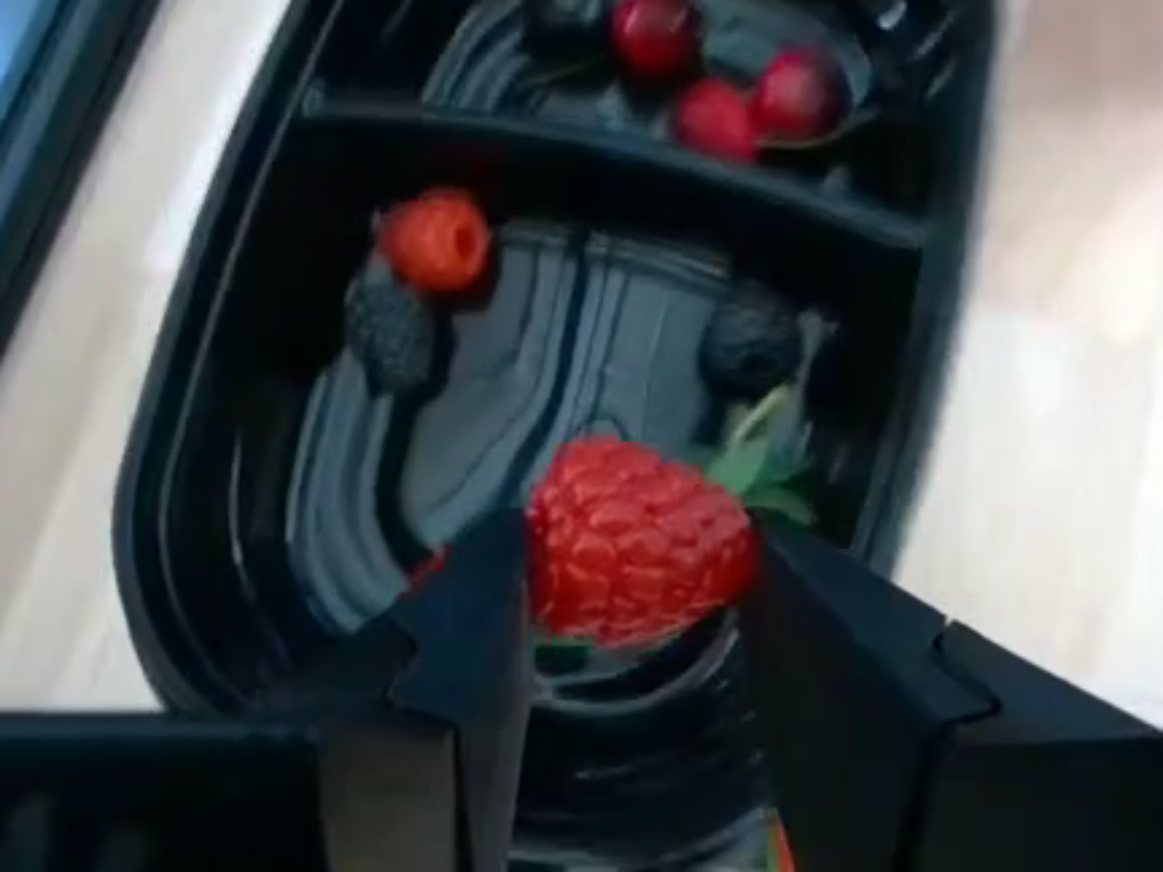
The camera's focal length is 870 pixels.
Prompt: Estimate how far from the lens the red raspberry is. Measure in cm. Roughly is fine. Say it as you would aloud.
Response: Nine centimetres

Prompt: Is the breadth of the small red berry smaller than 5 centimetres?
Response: Yep

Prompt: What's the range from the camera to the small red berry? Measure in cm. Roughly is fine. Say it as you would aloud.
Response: Twenty-one centimetres

